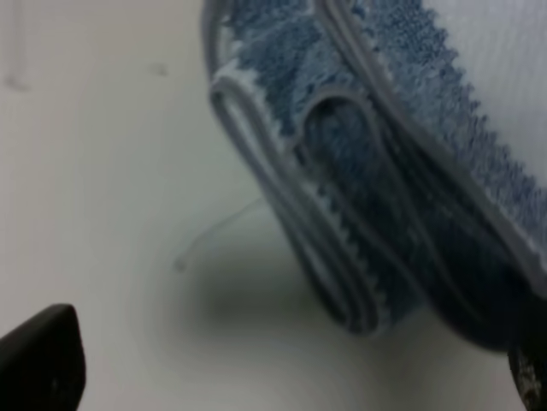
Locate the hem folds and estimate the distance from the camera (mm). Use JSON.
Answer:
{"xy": [358, 197], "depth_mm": 238}

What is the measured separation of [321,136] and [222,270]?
0.079 metres

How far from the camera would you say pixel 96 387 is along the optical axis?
0.733 ft

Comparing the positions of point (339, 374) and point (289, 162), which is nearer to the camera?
point (289, 162)

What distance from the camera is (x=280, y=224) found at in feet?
0.851

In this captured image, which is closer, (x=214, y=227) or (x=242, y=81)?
(x=242, y=81)

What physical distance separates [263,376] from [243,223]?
76 millimetres

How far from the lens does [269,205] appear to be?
25.6 centimetres

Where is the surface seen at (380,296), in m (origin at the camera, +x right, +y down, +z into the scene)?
(0.053, 0.045, 0.253)

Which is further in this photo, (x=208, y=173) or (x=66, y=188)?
(x=208, y=173)

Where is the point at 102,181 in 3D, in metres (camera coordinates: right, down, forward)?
(-0.074, -0.010, 0.229)

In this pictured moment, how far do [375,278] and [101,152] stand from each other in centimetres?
13.9

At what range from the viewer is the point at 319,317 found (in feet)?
0.882

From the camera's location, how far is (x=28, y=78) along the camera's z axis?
0.720 ft

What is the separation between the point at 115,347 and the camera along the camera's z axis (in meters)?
0.227

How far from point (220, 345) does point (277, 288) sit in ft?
0.127

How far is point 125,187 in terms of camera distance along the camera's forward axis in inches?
9.16

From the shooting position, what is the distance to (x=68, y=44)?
225 millimetres
